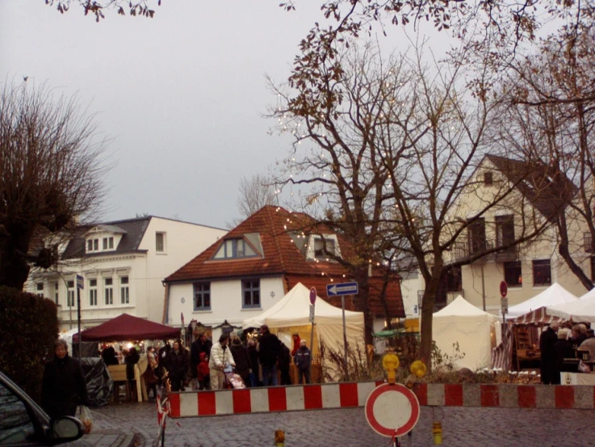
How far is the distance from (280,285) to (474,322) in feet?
65.9

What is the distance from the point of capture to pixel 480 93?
12759 mm

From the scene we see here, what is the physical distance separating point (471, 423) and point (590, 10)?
7.23 metres

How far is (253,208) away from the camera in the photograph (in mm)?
68749

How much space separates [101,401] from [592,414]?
50.1 feet

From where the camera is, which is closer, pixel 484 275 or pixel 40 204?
pixel 40 204

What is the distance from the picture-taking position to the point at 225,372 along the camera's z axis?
24.7m

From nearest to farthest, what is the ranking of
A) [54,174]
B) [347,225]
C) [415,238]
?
[54,174] → [415,238] → [347,225]

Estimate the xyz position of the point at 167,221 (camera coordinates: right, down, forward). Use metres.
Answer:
(-9.40, -0.18, 69.25)

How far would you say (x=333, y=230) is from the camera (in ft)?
100

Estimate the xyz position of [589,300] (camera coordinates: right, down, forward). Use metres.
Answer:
(8.19, 2.15, 26.82)

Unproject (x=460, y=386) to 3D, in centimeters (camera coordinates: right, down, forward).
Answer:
(206, 206, 1208)

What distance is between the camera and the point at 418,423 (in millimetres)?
15860

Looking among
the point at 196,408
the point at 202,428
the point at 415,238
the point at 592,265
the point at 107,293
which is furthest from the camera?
the point at 107,293

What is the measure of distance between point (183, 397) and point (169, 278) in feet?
151

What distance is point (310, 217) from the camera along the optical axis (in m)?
29.8

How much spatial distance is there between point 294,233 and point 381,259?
3.39 meters

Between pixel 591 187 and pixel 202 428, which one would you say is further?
pixel 591 187

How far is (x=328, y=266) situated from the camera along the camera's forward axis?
5650 centimetres

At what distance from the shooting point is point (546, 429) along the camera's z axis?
1449cm

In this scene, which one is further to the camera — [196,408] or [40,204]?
[40,204]

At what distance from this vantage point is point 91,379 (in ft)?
88.9

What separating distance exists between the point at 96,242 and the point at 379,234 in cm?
4612
